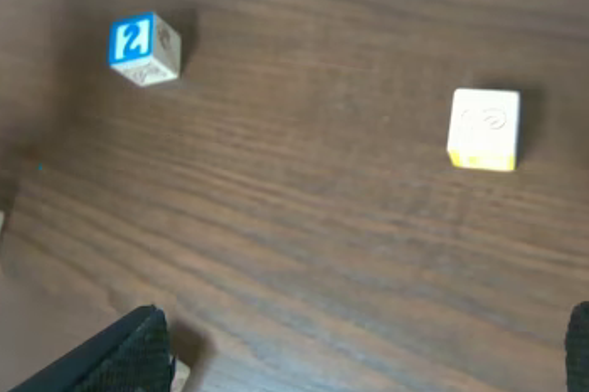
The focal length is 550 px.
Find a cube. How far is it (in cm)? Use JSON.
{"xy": [483, 133], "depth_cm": 24.7}
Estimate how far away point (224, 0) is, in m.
0.348
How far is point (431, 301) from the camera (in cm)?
25.8
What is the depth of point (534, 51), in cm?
28.4
